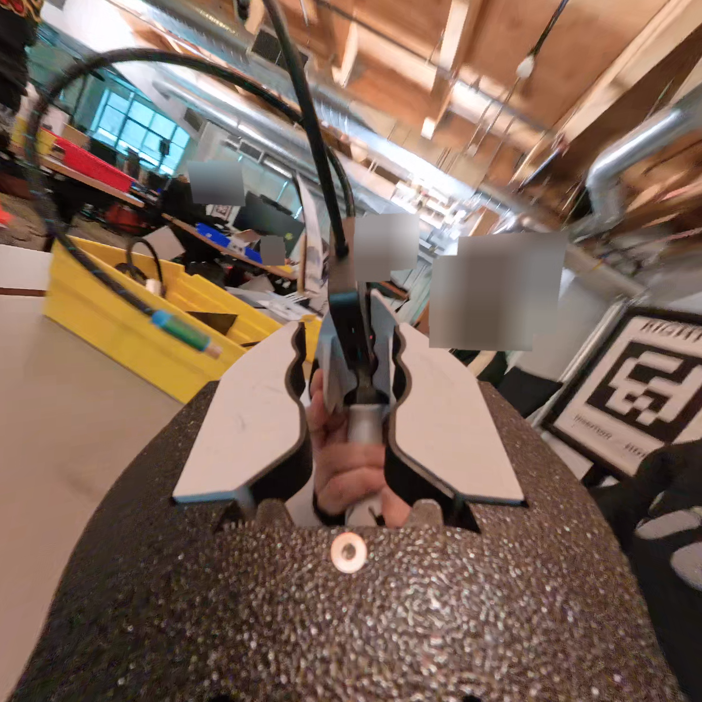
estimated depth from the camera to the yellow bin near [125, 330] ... 345 mm
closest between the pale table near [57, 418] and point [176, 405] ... the pale table near [57, 418]
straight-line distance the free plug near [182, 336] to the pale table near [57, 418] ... 214 mm
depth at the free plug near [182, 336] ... 134 mm
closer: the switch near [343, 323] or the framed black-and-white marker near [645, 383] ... the switch
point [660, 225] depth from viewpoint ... 2899 mm
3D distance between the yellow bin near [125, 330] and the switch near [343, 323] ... 338 mm
